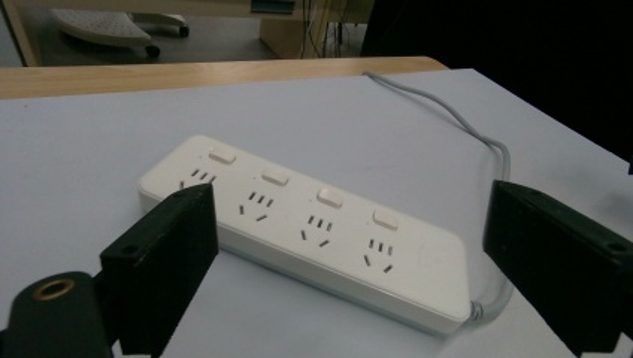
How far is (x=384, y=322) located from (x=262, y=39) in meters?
2.24

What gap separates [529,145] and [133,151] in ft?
1.56

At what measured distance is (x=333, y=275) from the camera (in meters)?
0.19

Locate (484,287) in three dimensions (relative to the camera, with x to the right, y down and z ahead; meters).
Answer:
(0.126, 0.081, 0.242)

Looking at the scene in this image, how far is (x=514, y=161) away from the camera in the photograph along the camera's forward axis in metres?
0.40

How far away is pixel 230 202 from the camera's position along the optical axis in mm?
206

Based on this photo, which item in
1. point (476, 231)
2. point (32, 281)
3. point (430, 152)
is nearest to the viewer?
point (32, 281)

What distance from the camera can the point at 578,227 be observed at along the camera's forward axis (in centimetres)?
7.0

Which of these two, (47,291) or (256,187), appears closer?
(47,291)

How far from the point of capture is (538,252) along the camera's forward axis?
0.08 meters

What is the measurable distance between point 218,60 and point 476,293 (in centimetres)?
192.3

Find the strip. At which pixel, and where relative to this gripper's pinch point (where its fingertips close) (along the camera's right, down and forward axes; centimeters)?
(299, 224), offset (-2.1, 2.1, 9.3)

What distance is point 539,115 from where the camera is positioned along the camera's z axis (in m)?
0.53

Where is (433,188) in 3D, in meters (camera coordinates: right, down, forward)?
(0.114, 0.009, 0.316)

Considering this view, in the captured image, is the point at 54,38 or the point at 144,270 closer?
the point at 144,270

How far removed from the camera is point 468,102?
0.50 m

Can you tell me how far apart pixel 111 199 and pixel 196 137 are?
0.07 metres

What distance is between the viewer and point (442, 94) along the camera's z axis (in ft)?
1.63
